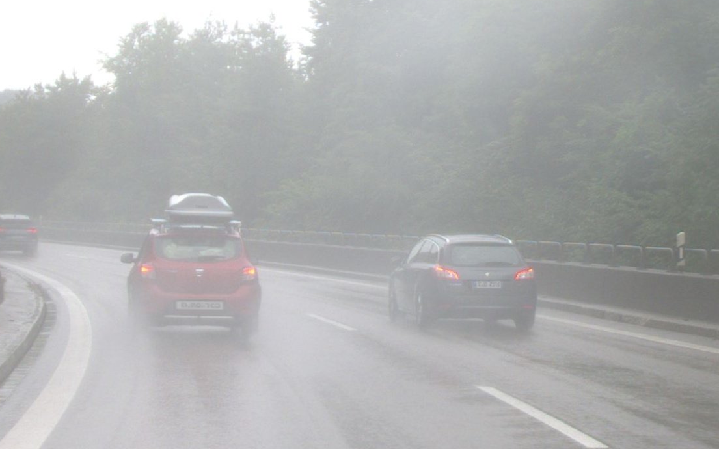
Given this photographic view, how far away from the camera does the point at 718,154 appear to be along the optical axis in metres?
51.4

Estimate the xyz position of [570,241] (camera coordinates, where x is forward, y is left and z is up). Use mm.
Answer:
(70691, -6695, -515)

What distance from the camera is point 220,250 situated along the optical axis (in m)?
28.7

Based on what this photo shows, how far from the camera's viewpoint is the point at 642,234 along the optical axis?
58.4 meters

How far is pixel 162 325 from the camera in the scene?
28685 millimetres

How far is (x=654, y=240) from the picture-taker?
192ft

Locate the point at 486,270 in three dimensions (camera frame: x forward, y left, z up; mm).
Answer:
(32694, -1860, -670)

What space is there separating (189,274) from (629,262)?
1456 inches

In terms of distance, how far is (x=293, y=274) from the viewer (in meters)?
28.9

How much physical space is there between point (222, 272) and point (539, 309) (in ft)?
19.7

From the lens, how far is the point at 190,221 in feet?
96.8

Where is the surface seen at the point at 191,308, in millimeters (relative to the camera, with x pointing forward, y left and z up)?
(28617, 2154, -1078)

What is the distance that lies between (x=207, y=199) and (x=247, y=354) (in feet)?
6.79

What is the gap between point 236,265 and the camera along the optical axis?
94.4ft

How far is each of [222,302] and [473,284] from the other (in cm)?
528

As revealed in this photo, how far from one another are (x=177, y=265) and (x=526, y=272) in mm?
6273

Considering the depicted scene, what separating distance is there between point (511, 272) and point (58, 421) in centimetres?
1606

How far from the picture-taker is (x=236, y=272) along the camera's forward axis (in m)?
28.8
